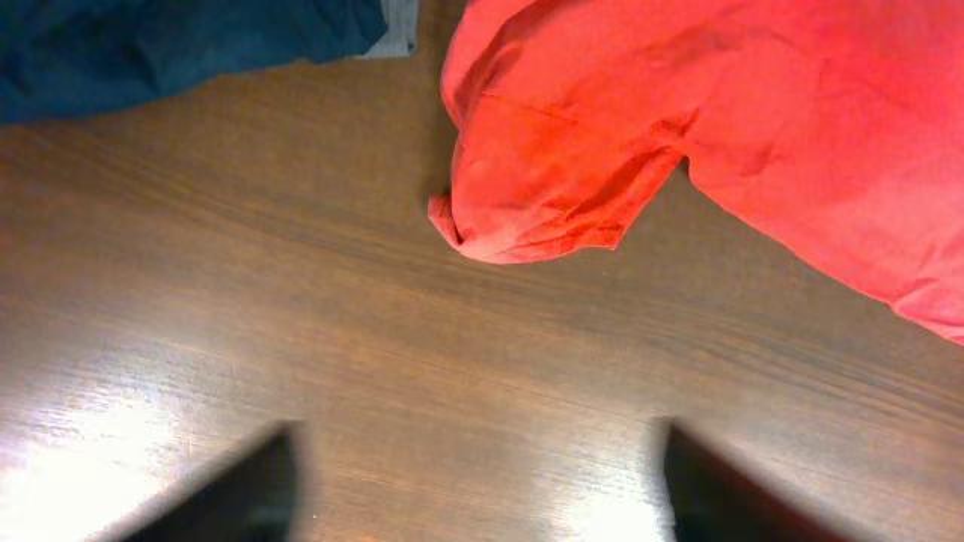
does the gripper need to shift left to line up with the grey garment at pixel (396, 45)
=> Yes.
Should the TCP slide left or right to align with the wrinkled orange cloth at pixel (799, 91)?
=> Right.
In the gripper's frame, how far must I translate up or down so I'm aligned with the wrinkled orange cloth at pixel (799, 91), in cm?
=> Up: 3.3 cm.
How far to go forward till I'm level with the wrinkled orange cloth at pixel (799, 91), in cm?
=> 33.0 cm.
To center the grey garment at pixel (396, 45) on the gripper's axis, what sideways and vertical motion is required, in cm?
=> Left: 6.2 cm, up: 6.4 cm.
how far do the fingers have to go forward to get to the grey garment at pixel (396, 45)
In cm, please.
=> 31.3 cm.
